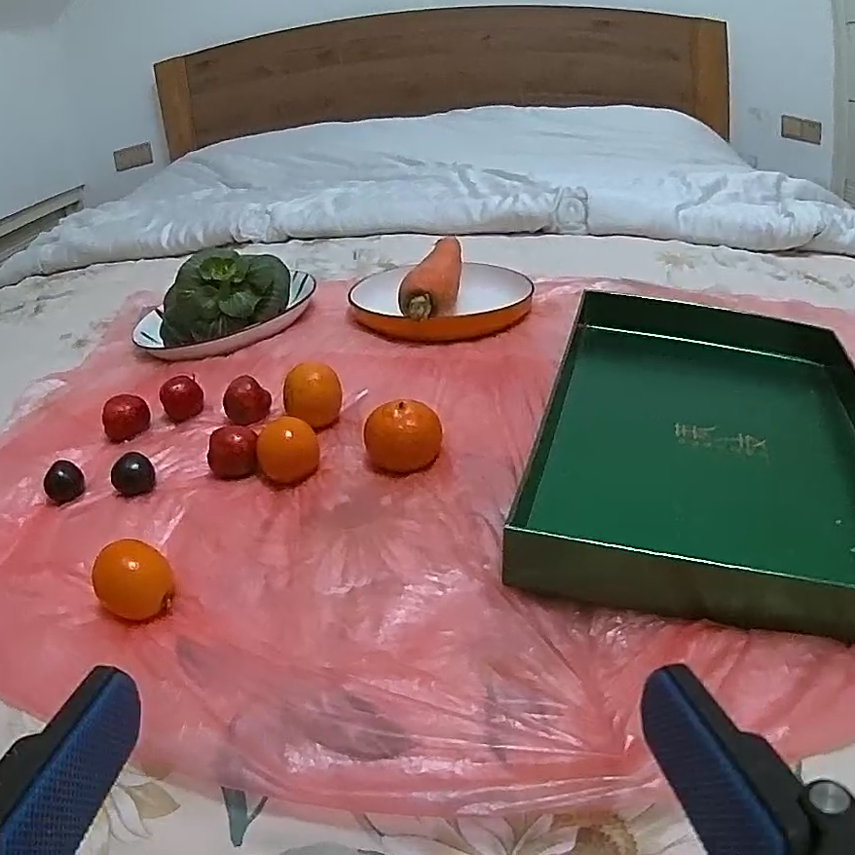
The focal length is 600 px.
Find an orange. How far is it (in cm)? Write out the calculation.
Position in the image: (399, 428)
Opposite edges: (363, 436), (441, 436)
Span in the image = 441 - 363 = 78 px
Actual span ~ 4.4 cm
Depth = focal length * actual span / span in the image = 600 * 4.4 / 78 = 33.8 cm
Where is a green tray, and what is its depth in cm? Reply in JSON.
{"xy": [719, 468], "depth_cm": 31.0}
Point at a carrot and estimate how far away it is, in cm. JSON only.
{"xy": [427, 292], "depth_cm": 47.8}
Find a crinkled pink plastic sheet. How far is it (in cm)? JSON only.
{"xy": [346, 652], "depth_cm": 24.1}
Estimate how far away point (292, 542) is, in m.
0.302
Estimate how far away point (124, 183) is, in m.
1.892
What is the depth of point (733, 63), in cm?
130.2
